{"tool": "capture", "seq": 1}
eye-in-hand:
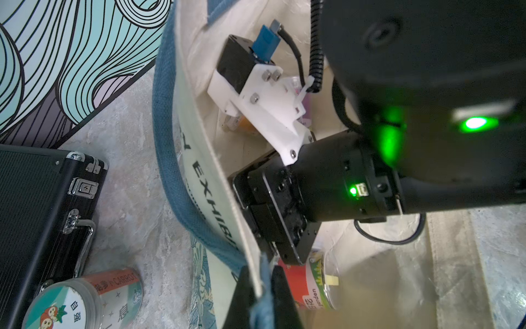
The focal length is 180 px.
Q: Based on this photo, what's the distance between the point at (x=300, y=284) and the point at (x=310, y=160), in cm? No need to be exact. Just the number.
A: 15
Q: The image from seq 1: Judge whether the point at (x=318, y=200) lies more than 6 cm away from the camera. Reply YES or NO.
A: YES
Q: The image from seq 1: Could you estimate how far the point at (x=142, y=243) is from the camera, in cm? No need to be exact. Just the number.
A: 30
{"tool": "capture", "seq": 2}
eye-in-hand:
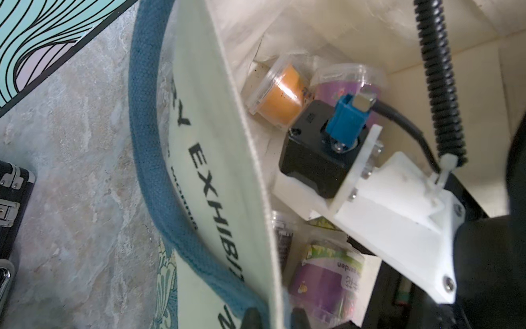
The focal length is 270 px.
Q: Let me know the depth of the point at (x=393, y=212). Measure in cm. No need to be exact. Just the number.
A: 12
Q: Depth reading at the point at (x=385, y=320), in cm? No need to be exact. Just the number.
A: 12
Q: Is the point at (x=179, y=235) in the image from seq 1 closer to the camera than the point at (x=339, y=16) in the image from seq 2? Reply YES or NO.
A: NO
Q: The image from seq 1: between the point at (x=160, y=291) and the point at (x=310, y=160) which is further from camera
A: point at (x=160, y=291)
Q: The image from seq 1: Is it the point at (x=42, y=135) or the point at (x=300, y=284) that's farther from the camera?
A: point at (x=42, y=135)
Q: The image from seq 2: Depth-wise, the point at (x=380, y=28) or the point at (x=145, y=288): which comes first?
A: point at (x=380, y=28)
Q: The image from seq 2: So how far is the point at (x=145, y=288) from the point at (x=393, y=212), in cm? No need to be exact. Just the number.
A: 27
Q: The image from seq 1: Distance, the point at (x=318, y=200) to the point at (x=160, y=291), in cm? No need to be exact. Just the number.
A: 29
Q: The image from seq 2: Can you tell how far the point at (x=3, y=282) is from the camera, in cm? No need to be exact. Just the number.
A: 30
